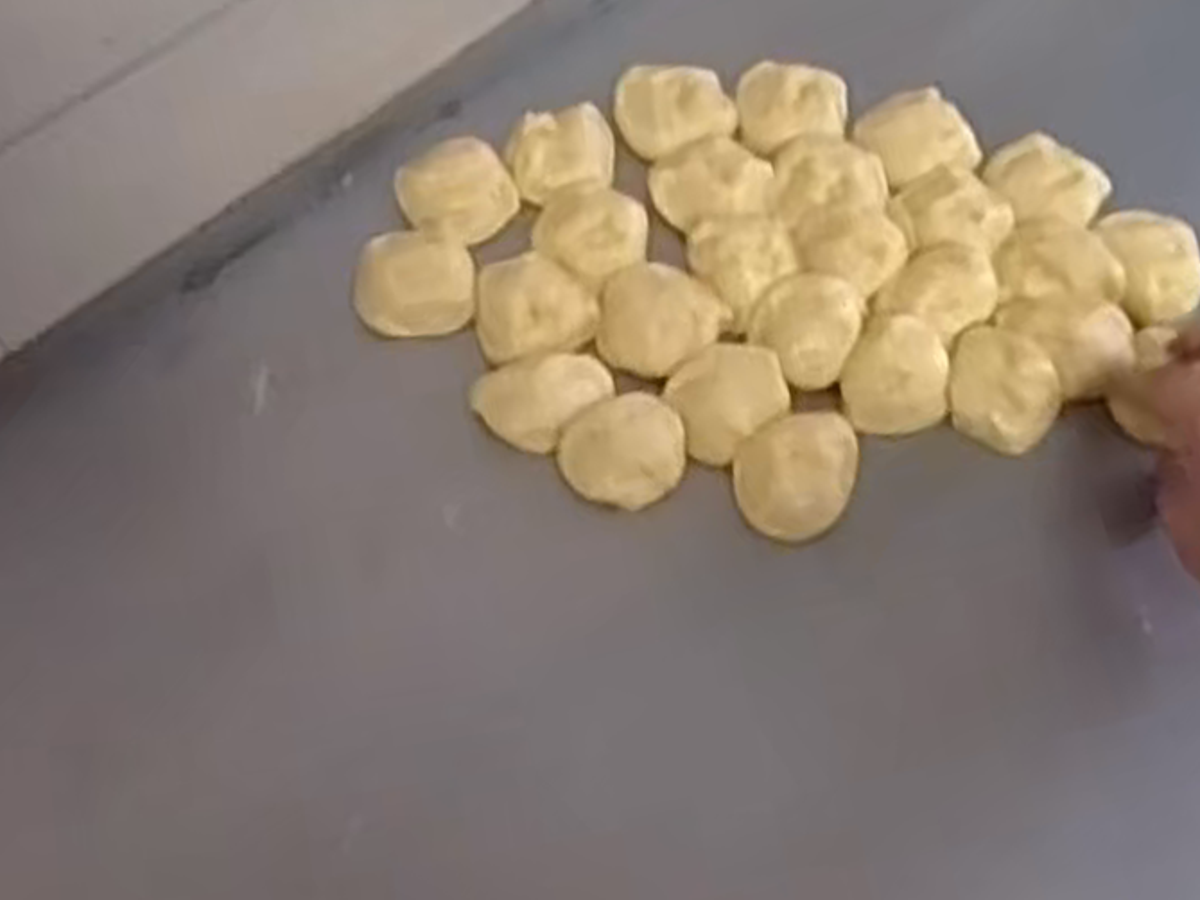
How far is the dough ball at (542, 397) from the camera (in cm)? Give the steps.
Endpoints: (500, 439), (591, 355)
Real size ≈ 5.3 cm
Apparent size = sqrt((591 - 500)^2 + (439 - 355)^2) = 124 px
Focal length ≈ 1440 px
Depth = focal length * real size / apparent size = 1440 * 5.3 / 124 = 61.5 cm
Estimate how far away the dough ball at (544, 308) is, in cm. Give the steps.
Endpoints: (476, 308), (598, 308)
Real size ≈ 5.4 cm
Apparent size = 598 - 476 = 122 px
Depth = focal length * real size / apparent size = 1440 * 5.4 / 122 = 63.7 cm
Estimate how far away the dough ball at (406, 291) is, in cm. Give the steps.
Endpoints: (352, 284), (475, 284)
Real size ≈ 5.5 cm
Apparent size = 475 - 352 = 123 px
Depth = focal length * real size / apparent size = 1440 * 5.5 / 123 = 64.4 cm
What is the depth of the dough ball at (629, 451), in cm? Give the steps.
Endpoints: (555, 451), (686, 451)
Real size ≈ 5.5 cm
Apparent size = 686 - 555 = 131 px
Depth = focal length * real size / apparent size = 1440 * 5.5 / 131 = 60.5 cm
